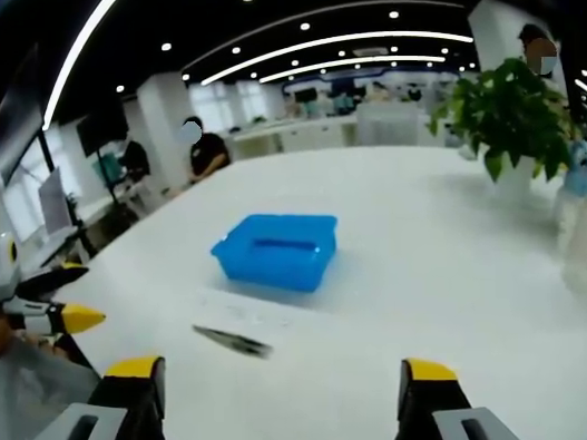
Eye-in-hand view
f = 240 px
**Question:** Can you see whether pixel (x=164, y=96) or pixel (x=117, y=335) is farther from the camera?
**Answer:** Pixel (x=164, y=96).

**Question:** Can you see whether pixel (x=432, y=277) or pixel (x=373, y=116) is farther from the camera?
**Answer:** Pixel (x=373, y=116).

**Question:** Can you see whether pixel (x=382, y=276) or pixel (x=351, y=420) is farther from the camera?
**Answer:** Pixel (x=382, y=276).

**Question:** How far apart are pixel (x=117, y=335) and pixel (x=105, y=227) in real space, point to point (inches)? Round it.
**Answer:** 96 in.

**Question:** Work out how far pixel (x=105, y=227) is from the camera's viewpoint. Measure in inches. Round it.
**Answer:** 78 in.

